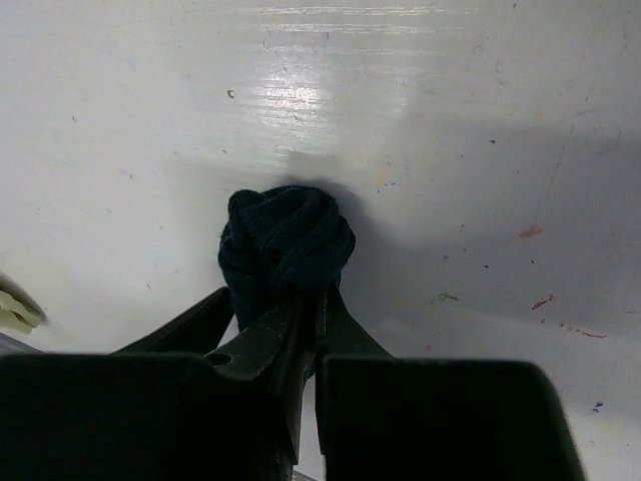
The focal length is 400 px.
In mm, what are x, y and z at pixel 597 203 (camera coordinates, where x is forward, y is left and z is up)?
(103, -71, 9)

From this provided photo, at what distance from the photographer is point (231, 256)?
132 millimetres

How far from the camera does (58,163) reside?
7.67 inches

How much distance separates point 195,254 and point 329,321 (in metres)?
0.11

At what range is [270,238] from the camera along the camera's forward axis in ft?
0.41

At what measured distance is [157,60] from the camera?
0.14 metres

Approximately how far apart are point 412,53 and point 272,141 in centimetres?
5.5

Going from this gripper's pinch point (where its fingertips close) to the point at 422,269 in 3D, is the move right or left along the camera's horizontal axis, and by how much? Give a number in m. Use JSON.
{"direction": "right", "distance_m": 0.039}

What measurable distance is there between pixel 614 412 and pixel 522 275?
6.8 centimetres

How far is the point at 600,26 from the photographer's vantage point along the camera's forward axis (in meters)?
0.08

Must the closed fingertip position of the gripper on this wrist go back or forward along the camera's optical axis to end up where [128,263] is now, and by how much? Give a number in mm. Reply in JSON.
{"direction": "forward", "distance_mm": 73}

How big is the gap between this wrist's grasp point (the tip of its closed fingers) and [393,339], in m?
0.04

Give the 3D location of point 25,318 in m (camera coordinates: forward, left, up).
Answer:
(0.322, 0.251, -0.066)

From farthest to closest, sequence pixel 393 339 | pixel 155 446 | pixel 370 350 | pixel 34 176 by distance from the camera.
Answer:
1. pixel 34 176
2. pixel 393 339
3. pixel 370 350
4. pixel 155 446

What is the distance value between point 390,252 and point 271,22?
8.2 centimetres

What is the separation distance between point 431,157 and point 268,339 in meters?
0.07

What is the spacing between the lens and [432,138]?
112 millimetres

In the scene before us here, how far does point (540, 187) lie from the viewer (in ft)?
0.35

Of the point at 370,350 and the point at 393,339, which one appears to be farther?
the point at 393,339

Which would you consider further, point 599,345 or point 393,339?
point 393,339

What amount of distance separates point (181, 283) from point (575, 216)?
182 mm

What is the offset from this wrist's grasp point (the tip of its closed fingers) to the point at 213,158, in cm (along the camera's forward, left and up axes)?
(0.1, 3.8, 4.9)

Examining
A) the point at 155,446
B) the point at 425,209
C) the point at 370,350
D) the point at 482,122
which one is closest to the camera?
the point at 155,446

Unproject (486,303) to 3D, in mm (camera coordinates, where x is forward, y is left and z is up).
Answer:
(137, -55, -23)

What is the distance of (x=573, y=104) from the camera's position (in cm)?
9.3

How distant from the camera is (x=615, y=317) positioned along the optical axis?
0.12m
